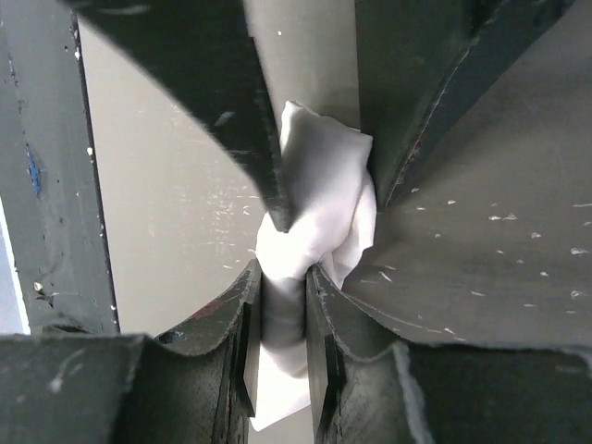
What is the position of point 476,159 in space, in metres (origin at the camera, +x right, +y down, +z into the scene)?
(0.058, -0.021, 0.116)

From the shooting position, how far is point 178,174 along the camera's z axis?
184mm

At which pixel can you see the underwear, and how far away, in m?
(325, 180), 0.115 m

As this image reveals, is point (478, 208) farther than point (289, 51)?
No

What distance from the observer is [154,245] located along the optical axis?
0.205 metres

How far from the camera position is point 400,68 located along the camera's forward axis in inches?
3.16

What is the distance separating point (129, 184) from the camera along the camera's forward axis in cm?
20.4

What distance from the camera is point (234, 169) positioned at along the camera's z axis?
0.165m

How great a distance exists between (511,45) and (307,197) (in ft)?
0.221

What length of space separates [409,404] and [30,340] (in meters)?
0.037

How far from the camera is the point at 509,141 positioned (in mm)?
110

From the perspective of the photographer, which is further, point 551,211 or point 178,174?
point 178,174

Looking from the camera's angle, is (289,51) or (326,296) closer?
(326,296)

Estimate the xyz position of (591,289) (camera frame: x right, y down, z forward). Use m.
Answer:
(0.089, 0.020, 0.108)

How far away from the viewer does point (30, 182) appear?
248 millimetres

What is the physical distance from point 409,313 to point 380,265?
2.1cm

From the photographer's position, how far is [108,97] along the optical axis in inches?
7.77

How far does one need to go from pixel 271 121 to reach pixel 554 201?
0.092m
